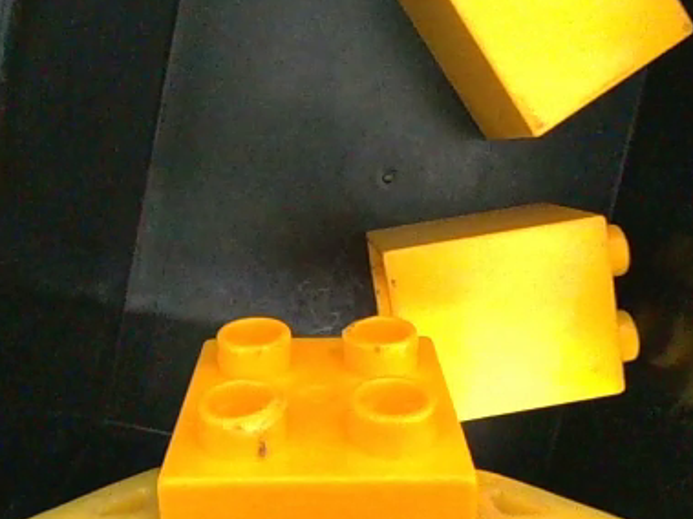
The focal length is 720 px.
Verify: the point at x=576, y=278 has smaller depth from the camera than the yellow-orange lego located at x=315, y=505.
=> No
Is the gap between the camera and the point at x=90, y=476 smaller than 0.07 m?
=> No
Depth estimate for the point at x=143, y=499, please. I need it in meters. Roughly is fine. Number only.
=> 0.08
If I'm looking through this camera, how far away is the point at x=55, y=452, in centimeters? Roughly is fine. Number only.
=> 12
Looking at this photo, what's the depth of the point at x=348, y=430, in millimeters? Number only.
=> 76
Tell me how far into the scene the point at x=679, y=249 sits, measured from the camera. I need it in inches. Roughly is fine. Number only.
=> 5
